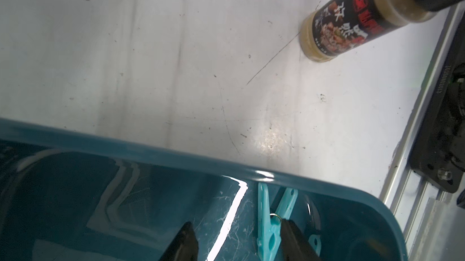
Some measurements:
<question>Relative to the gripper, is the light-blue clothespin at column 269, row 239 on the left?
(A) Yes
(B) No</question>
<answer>B</answer>
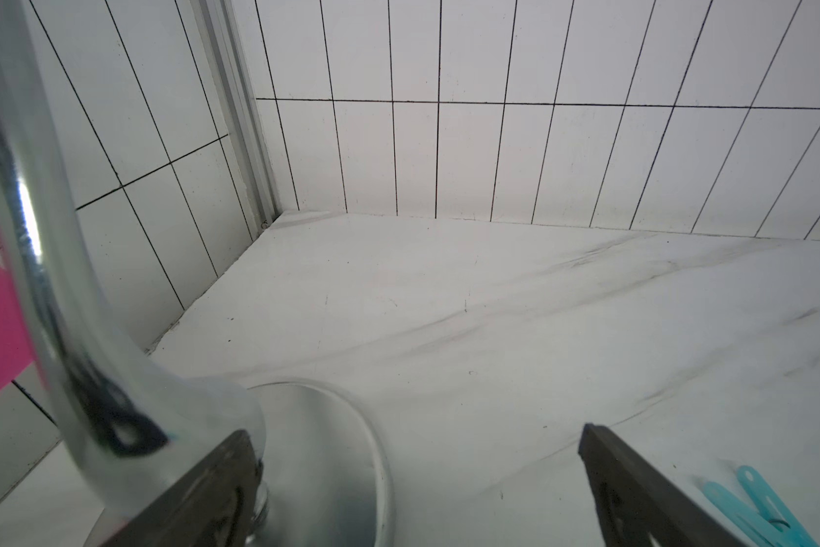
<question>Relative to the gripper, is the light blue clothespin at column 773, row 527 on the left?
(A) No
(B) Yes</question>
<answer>A</answer>
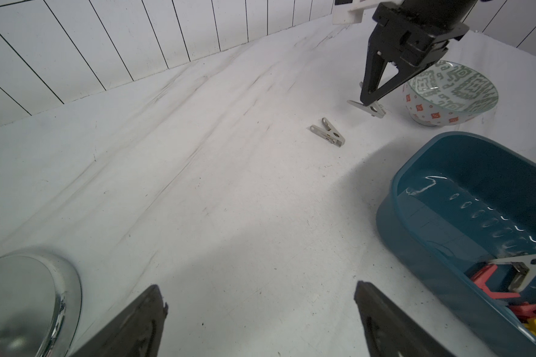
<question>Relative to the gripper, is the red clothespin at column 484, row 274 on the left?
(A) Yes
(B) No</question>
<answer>B</answer>
